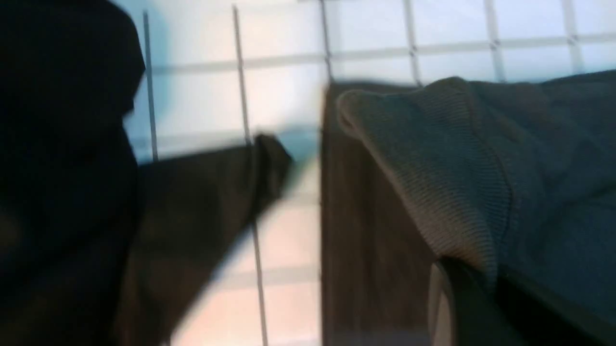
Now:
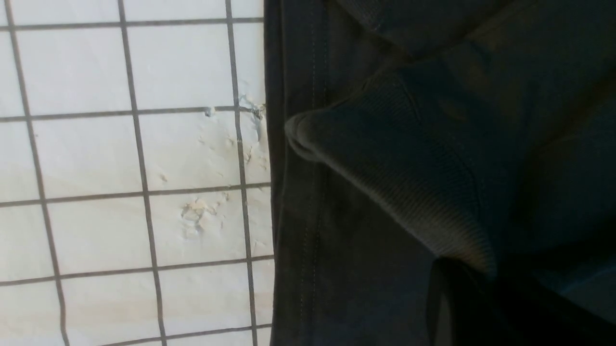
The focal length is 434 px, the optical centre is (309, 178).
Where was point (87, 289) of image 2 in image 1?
out of view
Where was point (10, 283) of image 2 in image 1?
out of view
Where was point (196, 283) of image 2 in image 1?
out of view
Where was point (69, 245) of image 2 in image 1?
out of view
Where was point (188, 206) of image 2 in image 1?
out of view
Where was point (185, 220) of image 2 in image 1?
out of view
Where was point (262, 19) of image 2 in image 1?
out of view
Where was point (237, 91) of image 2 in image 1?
out of view
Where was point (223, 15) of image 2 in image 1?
out of view
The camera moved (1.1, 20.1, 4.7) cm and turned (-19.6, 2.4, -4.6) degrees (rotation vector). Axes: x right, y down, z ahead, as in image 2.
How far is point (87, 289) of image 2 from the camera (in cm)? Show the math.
Match in image 1: out of view, so can't triangulate
Depth ≈ 22.0 cm
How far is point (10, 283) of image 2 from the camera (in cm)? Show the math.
Match in image 1: out of view, so can't triangulate
Depth ≈ 21.4 cm
